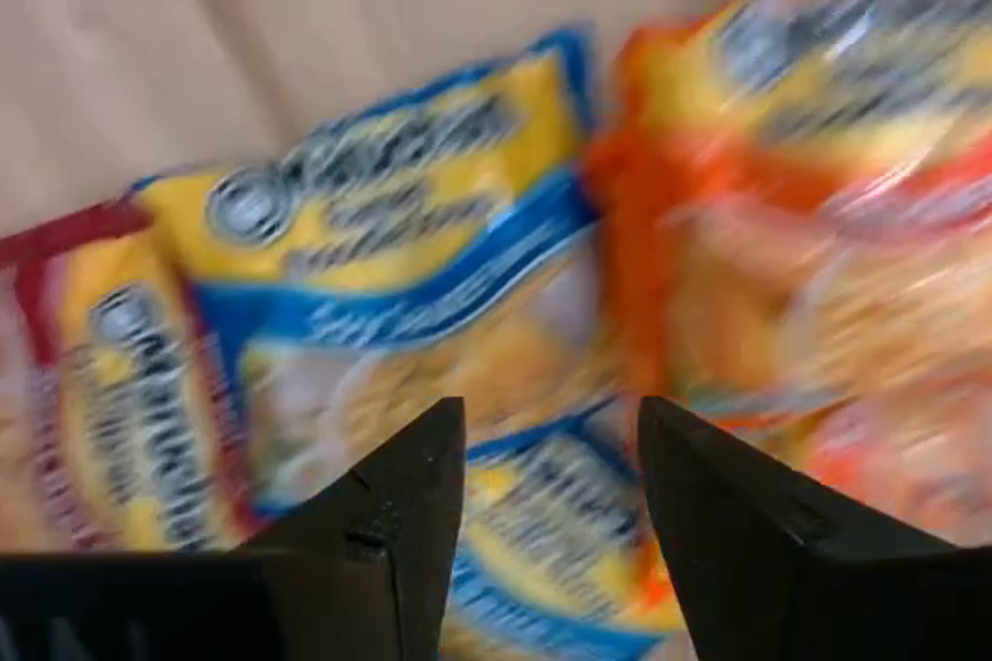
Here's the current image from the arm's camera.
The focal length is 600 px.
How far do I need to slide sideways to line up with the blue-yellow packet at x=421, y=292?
3.9 centimetres left
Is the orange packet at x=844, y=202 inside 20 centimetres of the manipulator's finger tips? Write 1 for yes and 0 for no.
1
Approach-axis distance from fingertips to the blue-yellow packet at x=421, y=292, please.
around 8.4 centimetres
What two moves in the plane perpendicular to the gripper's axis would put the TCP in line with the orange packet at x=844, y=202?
7.2 centimetres right / 3.4 centimetres up
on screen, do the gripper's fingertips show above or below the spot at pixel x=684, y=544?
above
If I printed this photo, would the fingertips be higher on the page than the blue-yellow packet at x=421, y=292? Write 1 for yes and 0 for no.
0
